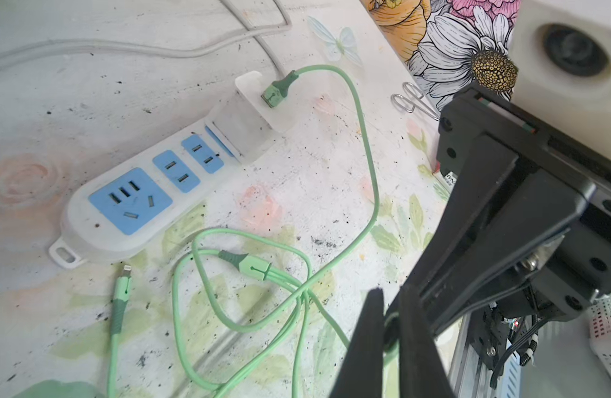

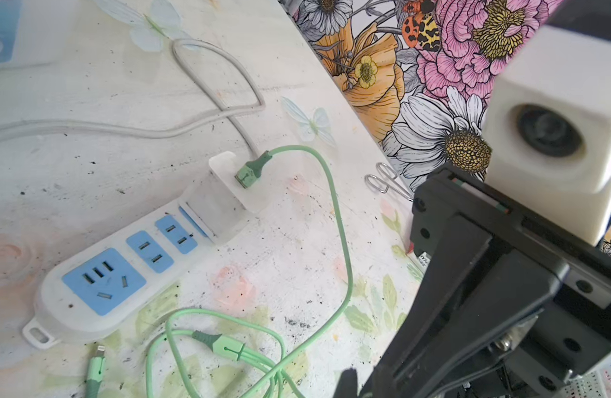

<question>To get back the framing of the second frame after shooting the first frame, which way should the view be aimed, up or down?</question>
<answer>up</answer>
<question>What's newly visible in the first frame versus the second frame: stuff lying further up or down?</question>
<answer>down</answer>
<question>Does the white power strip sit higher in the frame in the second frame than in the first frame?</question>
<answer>no</answer>
